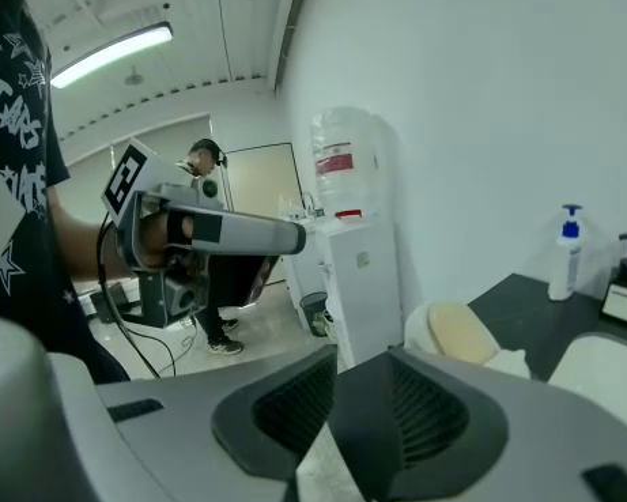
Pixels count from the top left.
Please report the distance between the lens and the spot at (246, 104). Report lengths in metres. Around 2.625 m.
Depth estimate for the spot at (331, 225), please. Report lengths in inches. Roughly 32.6 in from the viewpoint.
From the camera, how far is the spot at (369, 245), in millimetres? Approximately 772 mm.
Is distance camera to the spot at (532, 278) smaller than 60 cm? Yes
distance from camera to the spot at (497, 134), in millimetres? It's about 291 mm away.
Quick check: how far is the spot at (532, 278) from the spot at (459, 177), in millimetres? Somewhere around 309 mm.
